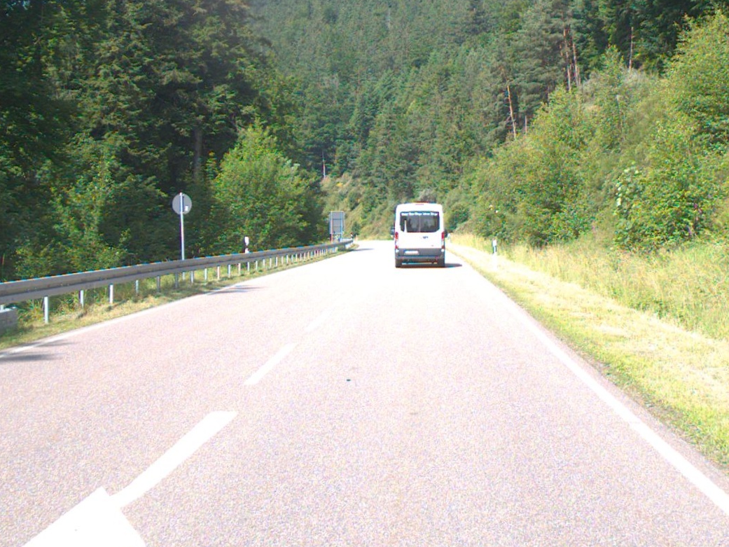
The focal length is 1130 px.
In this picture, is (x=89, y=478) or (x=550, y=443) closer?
(x=89, y=478)

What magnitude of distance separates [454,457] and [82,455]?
2582 mm

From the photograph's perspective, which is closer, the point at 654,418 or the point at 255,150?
the point at 654,418

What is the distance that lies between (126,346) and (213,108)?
63802 mm

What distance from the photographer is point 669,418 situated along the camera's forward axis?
9411 mm

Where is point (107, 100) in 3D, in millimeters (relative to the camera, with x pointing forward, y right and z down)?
(72099, -16207, -10424)

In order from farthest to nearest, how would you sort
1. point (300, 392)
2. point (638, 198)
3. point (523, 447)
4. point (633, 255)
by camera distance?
point (638, 198)
point (633, 255)
point (300, 392)
point (523, 447)

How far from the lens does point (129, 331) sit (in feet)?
58.6

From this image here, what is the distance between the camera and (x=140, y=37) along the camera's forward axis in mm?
73159

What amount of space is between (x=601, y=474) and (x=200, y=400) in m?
4.44

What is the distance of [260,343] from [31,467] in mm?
8183

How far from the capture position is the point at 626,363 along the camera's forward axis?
12965 mm

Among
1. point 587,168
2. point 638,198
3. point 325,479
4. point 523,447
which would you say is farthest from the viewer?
point 587,168

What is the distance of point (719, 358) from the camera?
1285 cm

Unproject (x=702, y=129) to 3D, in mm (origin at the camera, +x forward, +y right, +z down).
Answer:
(32269, 9847, -3987)

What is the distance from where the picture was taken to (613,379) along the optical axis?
11.9 m

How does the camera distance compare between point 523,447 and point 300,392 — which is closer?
point 523,447

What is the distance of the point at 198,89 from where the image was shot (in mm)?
80244

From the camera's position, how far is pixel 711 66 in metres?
31.7

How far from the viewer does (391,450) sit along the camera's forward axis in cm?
802

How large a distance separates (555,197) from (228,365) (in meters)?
36.7

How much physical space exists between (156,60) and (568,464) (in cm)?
7032

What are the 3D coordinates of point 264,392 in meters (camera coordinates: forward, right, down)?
(10.95, -0.95, 1.08)
